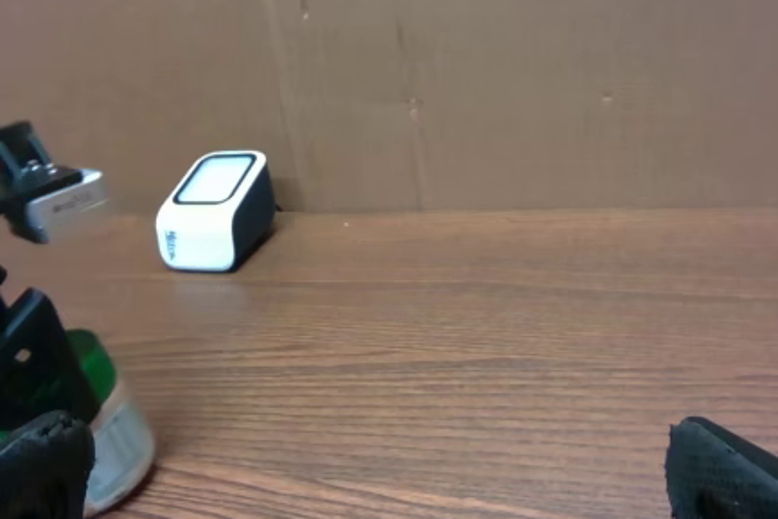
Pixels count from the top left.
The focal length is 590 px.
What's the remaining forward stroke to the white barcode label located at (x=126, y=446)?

~17.0 cm

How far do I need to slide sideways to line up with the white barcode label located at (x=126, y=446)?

left by 14.8 cm

